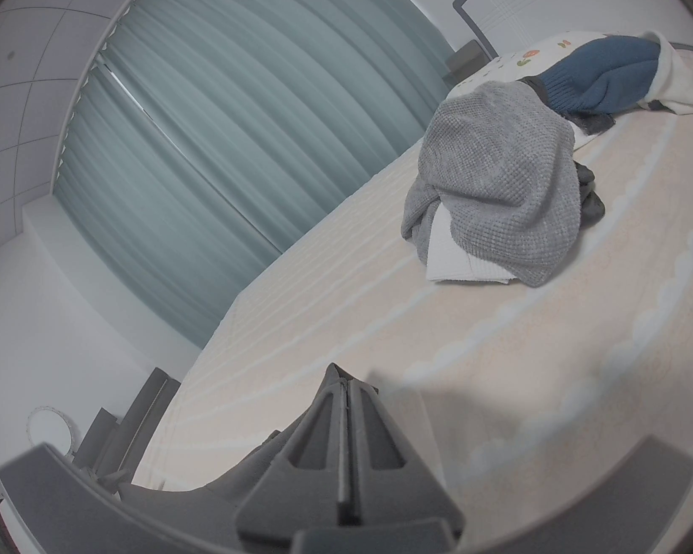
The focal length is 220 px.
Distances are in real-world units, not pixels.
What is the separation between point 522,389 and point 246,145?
57.16 inches

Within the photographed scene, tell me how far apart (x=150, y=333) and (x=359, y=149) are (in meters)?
2.473

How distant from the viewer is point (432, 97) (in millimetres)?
988

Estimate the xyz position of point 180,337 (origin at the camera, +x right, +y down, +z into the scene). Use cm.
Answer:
(-175.7, 65.2, 191.3)

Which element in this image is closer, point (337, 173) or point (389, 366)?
point (389, 366)

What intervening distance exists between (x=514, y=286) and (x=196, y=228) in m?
1.730

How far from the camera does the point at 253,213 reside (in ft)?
4.238

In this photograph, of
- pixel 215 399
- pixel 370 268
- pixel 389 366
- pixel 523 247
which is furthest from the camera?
pixel 215 399

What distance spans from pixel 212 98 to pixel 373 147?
1006 mm

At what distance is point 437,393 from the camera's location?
0.137 m

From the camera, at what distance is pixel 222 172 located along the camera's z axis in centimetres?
115.3

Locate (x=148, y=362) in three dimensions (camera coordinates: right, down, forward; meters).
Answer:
(-1.902, 0.838, 1.556)

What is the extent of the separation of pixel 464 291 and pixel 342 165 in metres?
1.173

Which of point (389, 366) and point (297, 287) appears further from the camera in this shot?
point (297, 287)

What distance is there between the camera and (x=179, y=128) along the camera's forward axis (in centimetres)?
98.3

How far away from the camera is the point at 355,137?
1.076 m

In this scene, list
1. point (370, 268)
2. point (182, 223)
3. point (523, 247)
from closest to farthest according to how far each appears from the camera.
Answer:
point (523, 247) → point (370, 268) → point (182, 223)

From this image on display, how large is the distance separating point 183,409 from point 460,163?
35.07 inches

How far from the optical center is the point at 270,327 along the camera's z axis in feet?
1.560

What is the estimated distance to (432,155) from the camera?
0.633 ft

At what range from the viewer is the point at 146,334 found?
164.5 cm

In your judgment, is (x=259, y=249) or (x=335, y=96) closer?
(x=335, y=96)

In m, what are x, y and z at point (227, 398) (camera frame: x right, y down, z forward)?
(-0.234, 0.243, 0.365)
